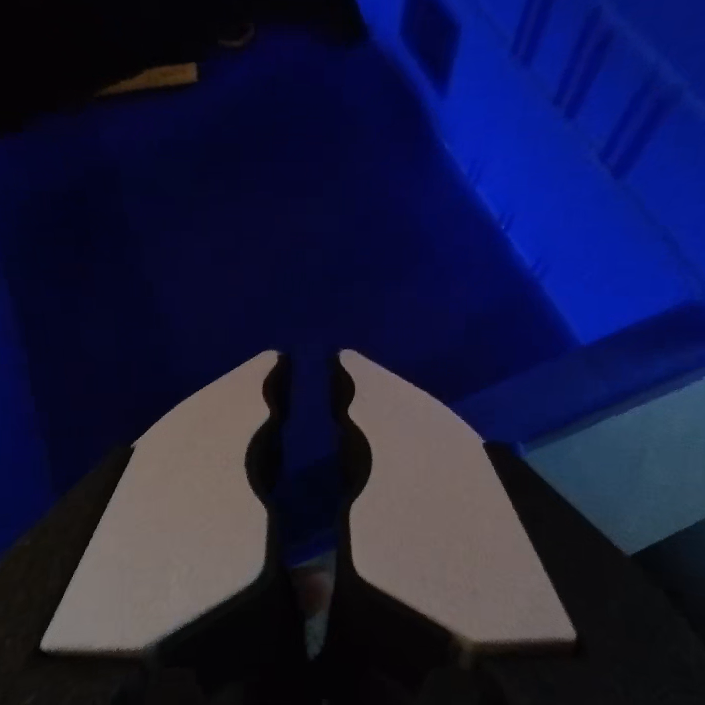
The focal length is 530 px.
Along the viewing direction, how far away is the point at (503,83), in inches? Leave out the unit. 7.1
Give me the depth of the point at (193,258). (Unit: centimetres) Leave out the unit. 20.7
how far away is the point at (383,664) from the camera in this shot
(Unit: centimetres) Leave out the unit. 7.0
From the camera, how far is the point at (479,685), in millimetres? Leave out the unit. 59
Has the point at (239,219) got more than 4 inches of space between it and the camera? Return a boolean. True
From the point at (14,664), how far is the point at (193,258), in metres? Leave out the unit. 0.169
